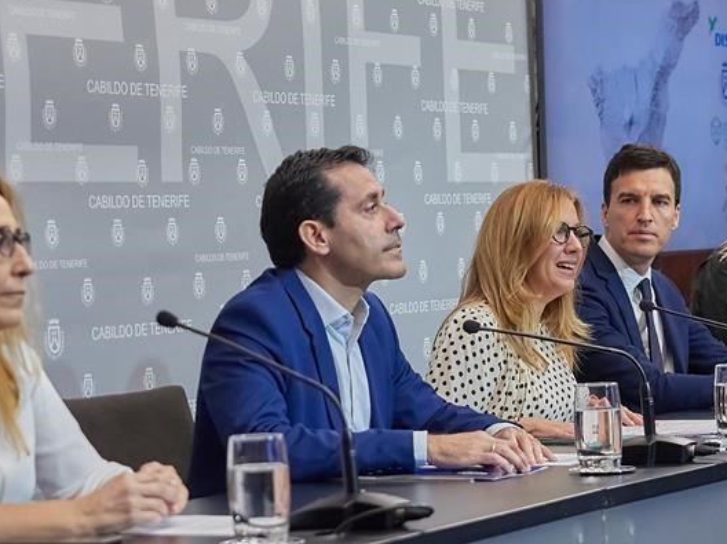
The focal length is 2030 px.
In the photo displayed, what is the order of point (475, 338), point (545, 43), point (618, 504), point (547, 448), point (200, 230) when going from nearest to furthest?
point (618, 504), point (547, 448), point (475, 338), point (200, 230), point (545, 43)

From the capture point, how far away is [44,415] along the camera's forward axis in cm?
308

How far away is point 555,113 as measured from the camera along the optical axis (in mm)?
7224

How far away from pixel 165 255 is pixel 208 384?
1.73m

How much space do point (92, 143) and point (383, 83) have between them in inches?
53.6

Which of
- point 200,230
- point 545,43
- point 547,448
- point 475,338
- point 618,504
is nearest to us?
point 618,504

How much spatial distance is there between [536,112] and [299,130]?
5.25 ft

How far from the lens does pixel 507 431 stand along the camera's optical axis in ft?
11.5

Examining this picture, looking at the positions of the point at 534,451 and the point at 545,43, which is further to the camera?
the point at 545,43

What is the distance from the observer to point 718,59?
838 cm

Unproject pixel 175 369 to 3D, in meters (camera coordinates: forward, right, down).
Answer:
(5.25, -0.48, 0.25)

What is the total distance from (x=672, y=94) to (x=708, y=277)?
265 centimetres

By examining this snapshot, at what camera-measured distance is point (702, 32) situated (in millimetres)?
8281

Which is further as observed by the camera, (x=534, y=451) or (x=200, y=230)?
(x=200, y=230)

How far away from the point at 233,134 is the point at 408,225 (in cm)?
92

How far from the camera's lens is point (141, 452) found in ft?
13.6

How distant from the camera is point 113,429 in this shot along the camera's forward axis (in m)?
4.10

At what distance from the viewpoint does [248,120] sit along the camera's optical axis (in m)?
5.54

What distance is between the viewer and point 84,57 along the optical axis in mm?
4997

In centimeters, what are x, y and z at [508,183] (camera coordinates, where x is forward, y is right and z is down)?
(677, 48, -29)

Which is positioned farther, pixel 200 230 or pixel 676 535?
pixel 200 230

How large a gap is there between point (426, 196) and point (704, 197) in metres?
2.25

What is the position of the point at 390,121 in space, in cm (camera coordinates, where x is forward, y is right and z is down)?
(617, 8, -46)
